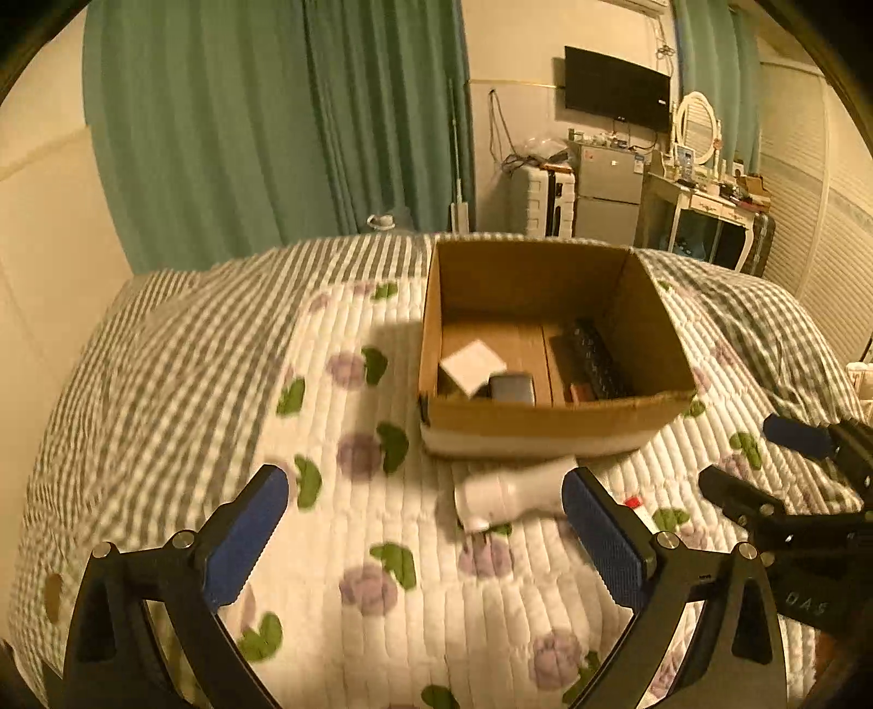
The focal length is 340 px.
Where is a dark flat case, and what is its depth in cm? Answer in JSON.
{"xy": [512, 389], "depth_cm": 29.1}
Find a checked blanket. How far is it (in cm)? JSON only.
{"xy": [164, 349], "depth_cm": 30.4}
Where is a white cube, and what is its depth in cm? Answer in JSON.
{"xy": [472, 367], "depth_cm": 32.4}
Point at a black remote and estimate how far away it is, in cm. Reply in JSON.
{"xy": [595, 360], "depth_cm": 31.4}
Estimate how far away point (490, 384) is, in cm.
29.8
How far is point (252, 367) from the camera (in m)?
0.32
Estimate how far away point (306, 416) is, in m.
0.30
